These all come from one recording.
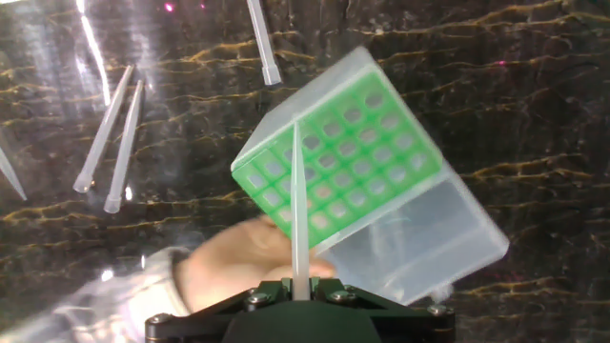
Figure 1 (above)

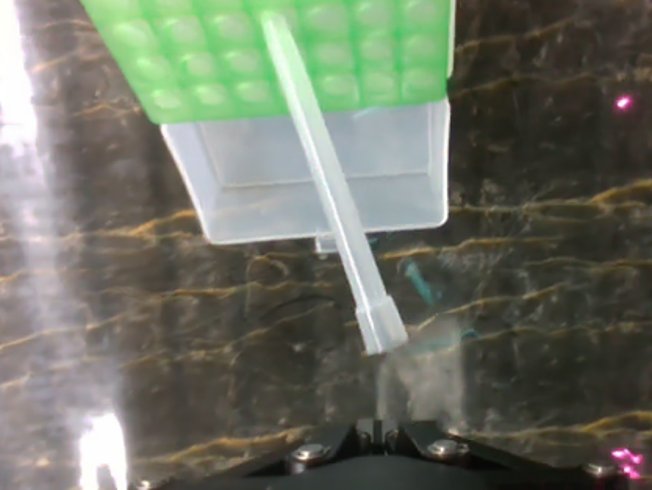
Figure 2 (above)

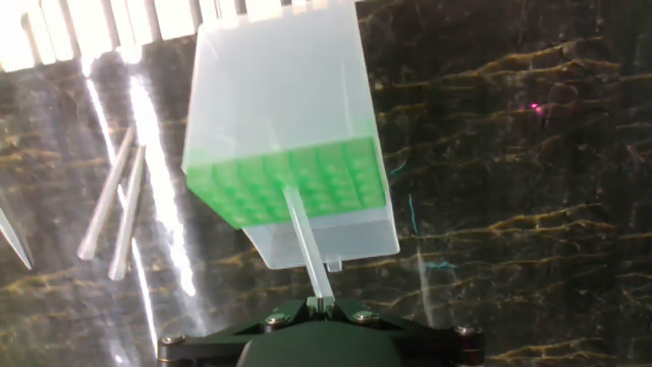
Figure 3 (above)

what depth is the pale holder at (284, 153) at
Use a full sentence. By my estimate, the pale holder at (284, 153) is 11.0 inches from the camera.
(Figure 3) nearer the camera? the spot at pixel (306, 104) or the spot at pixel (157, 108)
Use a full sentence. Depth-wise, of the spot at pixel (306, 104) and the spot at pixel (157, 108), the nearer is the spot at pixel (306, 104).
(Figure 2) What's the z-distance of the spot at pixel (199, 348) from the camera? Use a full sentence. The spot at pixel (199, 348) has a depth from the camera of 16.9 inches.
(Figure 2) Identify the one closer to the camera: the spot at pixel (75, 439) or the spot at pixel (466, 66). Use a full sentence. In the depth comparison of the spot at pixel (75, 439) and the spot at pixel (466, 66), the closer one is the spot at pixel (466, 66).
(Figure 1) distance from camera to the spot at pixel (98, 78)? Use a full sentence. The spot at pixel (98, 78) sits 16.4 inches from the camera.
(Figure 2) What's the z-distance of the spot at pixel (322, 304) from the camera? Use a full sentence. Seen from the camera, the spot at pixel (322, 304) lies at a depth of 16.4 inches.
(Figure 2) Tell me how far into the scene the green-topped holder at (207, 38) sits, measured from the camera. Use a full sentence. The green-topped holder at (207, 38) has a depth from the camera of 9.9 inches.
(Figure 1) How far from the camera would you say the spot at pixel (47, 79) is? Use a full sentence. From where the picture was taken, the spot at pixel (47, 79) is about 16.5 inches away.
